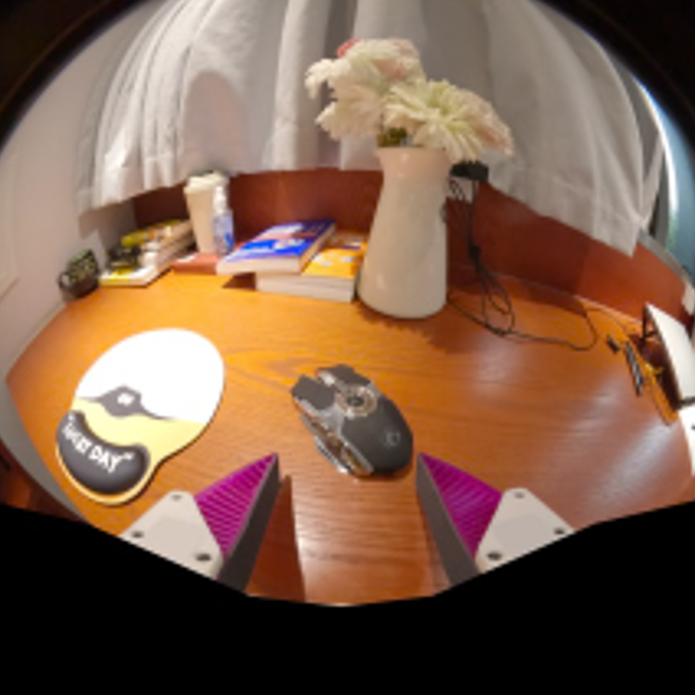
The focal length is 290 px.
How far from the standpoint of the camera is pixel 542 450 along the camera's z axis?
0.21 m

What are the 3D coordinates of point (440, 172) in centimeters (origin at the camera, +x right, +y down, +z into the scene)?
(10.8, -20.0, 27.0)

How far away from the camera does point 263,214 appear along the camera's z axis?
557 mm

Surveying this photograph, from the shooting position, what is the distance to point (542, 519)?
6.8 centimetres

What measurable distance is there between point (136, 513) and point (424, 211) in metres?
0.43

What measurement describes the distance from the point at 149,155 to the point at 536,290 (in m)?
0.80

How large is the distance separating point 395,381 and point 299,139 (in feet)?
1.15

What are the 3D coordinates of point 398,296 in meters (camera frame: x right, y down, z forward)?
(0.065, -0.065, 0.360)

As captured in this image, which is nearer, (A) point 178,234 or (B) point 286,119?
(B) point 286,119

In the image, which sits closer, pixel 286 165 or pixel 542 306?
pixel 286 165

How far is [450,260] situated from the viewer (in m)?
0.54

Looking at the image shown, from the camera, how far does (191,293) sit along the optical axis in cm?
42.8

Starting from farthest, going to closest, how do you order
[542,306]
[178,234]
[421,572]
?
[178,234] > [542,306] > [421,572]

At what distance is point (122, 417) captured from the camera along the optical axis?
0.22 metres

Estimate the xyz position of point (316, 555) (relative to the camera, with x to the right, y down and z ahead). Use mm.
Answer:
(-20, 140, 155)

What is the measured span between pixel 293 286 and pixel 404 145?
0.25 m

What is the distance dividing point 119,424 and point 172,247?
42.7 centimetres

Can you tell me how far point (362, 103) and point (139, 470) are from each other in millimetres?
393

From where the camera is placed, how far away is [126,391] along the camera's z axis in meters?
0.25

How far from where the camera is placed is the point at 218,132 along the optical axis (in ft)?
1.21

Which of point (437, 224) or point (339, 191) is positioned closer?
point (437, 224)

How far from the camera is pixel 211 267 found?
1.550 ft

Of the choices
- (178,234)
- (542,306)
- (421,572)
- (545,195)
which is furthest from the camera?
(178,234)
